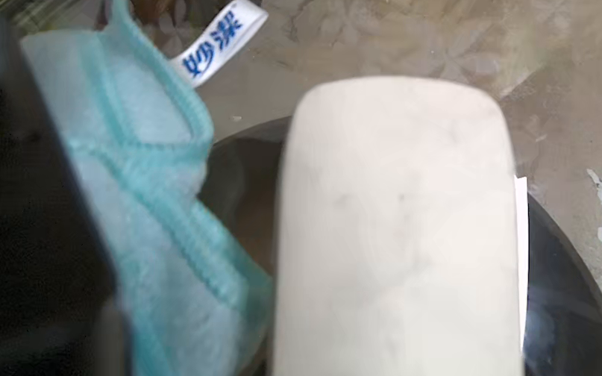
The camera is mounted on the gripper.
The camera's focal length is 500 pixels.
- camera to the surface at x=484, y=344 distance pls
(Unit: millimeters) A rough figure will do.
- about 73 mm
- camera to the surface at x=342, y=221 distance pls
(Unit: millimeters) A rough figure will do.
- about 78 mm
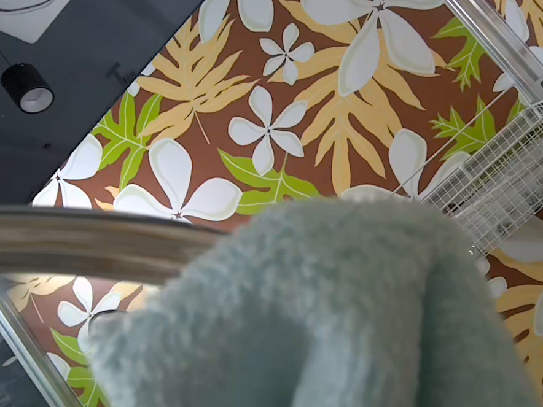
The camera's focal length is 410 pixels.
- camera to the cloth located at x=342, y=388 distance pls
(Unit: millimeters) A rough figure will do.
- about 58 mm
- camera to the surface at x=523, y=65 distance pls
(Unit: millimeters) A rough figure will do.
- about 643 mm
